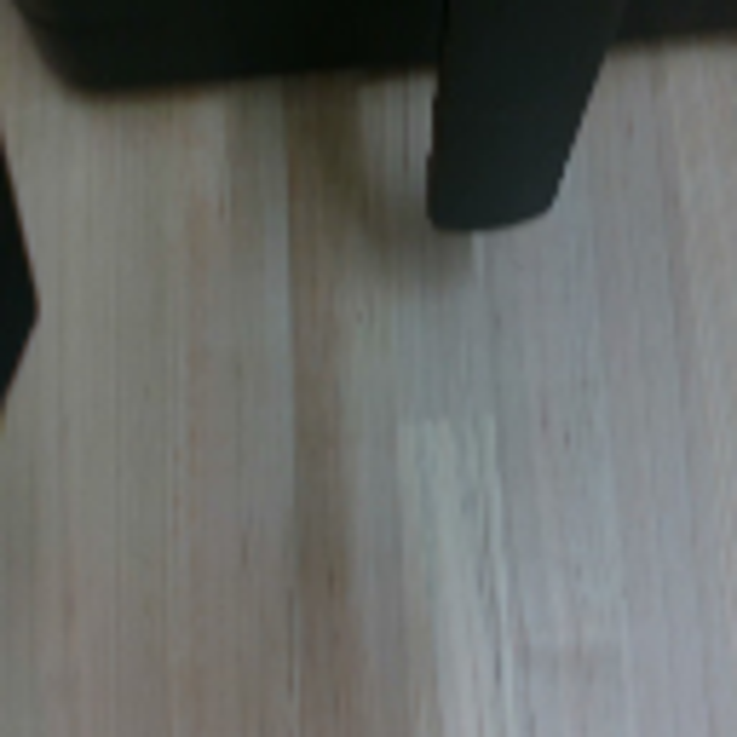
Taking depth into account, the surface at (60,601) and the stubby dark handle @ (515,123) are 175 millimetres apart.
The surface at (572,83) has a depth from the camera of 158 millimetres.
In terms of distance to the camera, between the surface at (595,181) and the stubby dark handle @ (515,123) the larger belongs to the surface at (595,181).
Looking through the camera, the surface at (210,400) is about 235 millimetres away.
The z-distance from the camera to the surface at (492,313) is 237 millimetres.
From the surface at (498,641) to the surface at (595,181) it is 119 millimetres.
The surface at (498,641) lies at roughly 221 millimetres from the camera.
